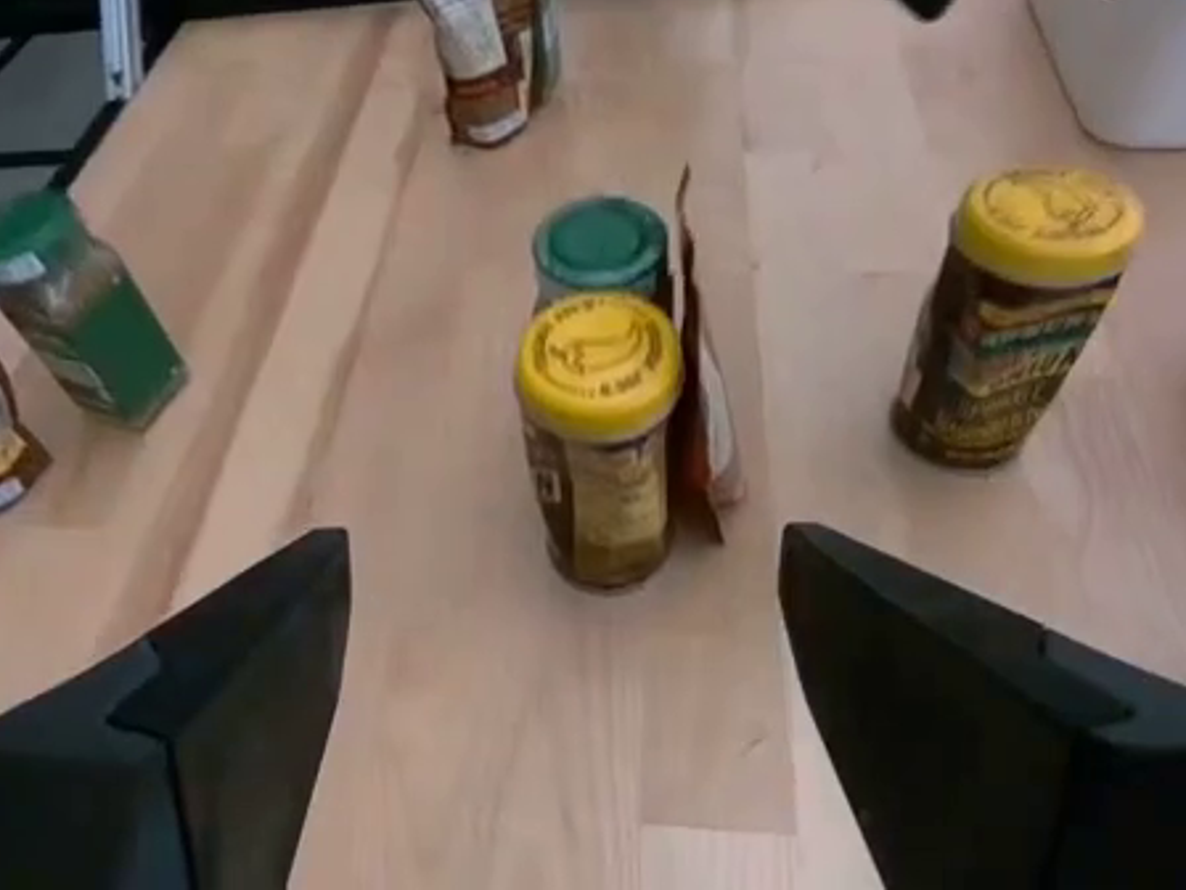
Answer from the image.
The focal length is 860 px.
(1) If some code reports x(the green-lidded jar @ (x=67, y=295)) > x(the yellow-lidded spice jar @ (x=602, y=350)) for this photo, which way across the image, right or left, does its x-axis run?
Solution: Left.
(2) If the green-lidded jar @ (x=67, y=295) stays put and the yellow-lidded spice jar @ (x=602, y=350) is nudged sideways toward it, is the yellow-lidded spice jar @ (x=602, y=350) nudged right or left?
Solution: Left.
